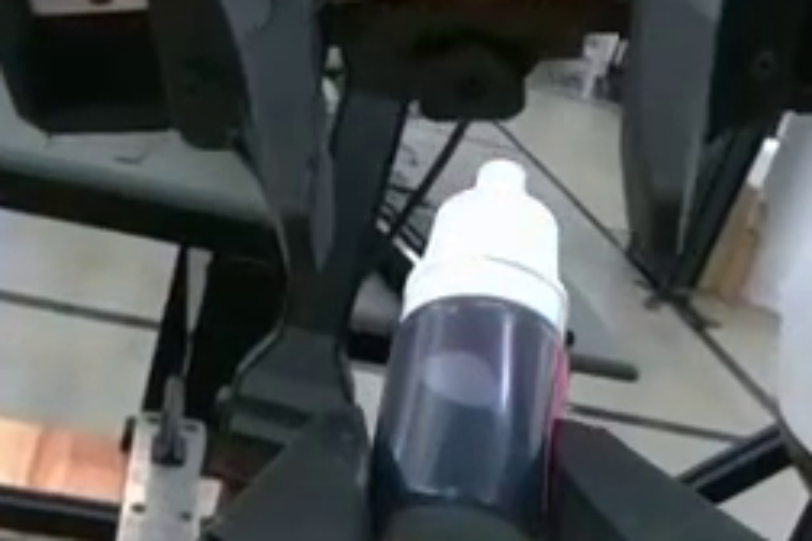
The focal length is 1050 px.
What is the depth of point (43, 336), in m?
2.636
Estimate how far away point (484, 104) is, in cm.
22.1
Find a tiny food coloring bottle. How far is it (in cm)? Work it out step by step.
Location: (465, 378)
Endpoints: (391, 357), (565, 390)
Span in pixels = sqrt((565 - 391)^2 + (390 - 357)^2) = 177 px
Actual span ≈ 1.7 cm
Distance from the camera = focal length * actual span / span in pixels = 1050 * 1.7 / 177 = 10.1 cm
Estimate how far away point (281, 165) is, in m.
0.140
